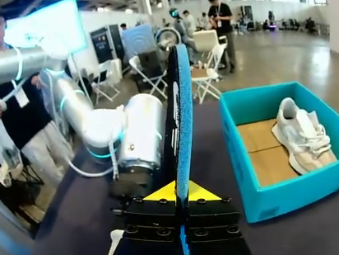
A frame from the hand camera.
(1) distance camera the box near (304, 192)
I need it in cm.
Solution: around 23.9 cm
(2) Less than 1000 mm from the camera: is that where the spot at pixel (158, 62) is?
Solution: no
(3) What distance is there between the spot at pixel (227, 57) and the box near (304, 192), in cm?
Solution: around 345.7 cm
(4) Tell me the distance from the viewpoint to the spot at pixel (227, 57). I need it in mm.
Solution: around 3188 mm
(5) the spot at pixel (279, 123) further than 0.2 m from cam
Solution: yes
